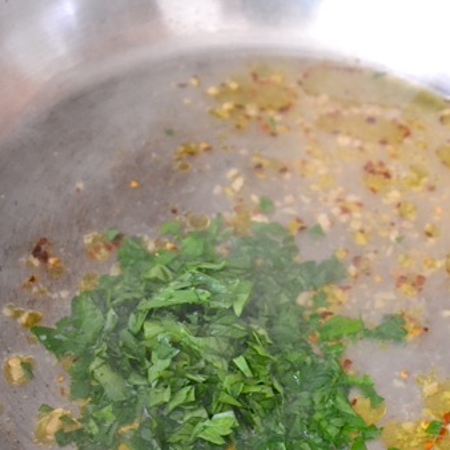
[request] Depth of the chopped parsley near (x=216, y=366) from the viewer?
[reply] About 38.8 cm
